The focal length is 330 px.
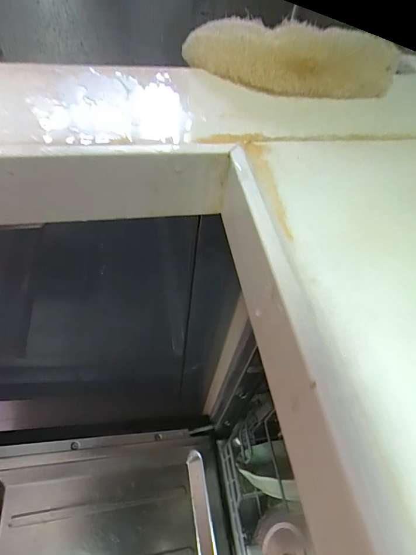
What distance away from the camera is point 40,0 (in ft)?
1.46

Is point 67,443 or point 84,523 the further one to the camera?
point 67,443

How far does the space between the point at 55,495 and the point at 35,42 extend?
0.71 meters

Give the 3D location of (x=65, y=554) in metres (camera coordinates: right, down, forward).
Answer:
(-0.208, 0.404, 0.486)

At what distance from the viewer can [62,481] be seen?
530 mm

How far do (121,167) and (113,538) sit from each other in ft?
1.89

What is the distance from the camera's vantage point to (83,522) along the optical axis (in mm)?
514

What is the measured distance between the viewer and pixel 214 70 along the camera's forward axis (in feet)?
0.90

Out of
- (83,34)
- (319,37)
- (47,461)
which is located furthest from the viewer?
(47,461)

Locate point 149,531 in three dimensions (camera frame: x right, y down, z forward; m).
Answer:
(-0.094, 0.409, 0.537)

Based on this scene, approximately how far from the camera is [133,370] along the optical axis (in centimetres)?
65.2

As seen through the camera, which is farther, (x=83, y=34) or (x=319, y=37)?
(x=83, y=34)

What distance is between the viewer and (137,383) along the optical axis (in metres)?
0.65

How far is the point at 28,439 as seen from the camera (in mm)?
550

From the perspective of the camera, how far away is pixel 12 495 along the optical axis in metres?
0.50

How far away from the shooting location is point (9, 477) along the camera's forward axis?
1.654 ft

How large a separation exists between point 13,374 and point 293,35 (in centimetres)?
64.0

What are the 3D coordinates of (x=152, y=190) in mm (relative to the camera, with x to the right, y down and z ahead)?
(-36, -56, 213)

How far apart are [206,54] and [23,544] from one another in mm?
656

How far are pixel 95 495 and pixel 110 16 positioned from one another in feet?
2.18

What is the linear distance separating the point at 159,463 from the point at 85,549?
0.15m

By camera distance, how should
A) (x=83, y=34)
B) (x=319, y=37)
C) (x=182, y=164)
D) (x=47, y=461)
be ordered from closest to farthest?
(x=182, y=164)
(x=319, y=37)
(x=83, y=34)
(x=47, y=461)
